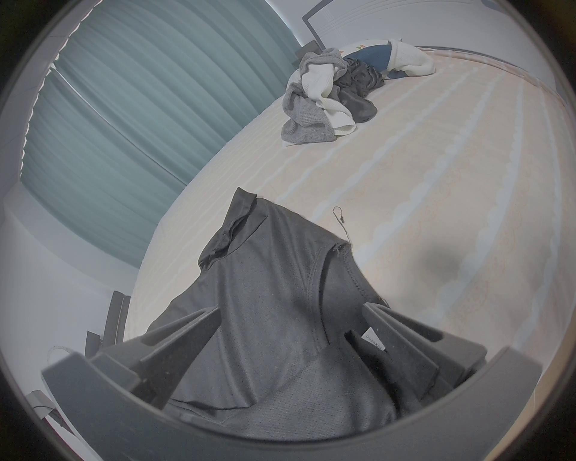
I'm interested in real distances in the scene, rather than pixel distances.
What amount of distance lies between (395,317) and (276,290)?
0.389 feet

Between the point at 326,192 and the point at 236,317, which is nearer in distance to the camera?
the point at 236,317

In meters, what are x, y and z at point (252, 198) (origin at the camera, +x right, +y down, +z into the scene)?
(-0.060, -0.055, 0.259)

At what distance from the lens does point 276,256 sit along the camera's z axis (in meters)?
0.180

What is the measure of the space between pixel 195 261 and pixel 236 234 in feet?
0.492

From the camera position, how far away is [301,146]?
0.999 feet

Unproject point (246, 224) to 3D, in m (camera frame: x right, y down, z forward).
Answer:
(-0.068, -0.010, 0.251)

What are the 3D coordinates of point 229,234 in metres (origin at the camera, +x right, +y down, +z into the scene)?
(-0.095, 0.007, 0.244)

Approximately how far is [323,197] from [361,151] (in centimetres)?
9.6

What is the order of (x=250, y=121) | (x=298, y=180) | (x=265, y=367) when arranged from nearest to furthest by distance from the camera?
(x=265, y=367), (x=298, y=180), (x=250, y=121)

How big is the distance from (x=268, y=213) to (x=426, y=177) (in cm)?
20.4

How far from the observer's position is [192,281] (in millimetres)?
281

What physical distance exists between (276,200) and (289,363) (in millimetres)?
216

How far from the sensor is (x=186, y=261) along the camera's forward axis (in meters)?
0.348

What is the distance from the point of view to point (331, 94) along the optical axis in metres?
0.221

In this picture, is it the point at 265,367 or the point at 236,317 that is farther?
the point at 236,317

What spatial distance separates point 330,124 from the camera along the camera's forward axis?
0.239 metres

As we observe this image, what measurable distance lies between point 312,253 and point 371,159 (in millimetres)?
150

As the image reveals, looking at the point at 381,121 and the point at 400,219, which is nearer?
the point at 400,219

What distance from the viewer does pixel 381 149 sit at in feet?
0.592

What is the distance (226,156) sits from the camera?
713mm

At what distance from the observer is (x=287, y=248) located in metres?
0.176

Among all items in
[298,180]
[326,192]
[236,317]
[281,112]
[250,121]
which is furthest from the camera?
[250,121]
